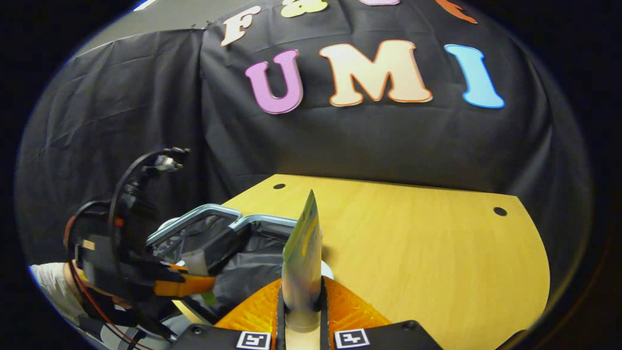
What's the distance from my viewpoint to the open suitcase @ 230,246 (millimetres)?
Roughly 419 millimeters.
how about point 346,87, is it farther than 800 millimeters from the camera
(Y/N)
N
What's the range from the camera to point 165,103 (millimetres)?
The camera is 710 millimeters from point 165,103.
